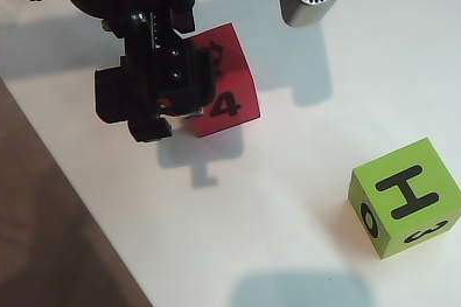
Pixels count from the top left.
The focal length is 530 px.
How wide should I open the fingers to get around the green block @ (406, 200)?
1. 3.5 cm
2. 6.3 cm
2. 6.3 cm
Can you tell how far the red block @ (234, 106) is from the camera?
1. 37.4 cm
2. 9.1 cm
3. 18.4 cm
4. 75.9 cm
1. 37.4 cm
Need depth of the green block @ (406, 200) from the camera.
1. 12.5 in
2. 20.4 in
1. 12.5 in
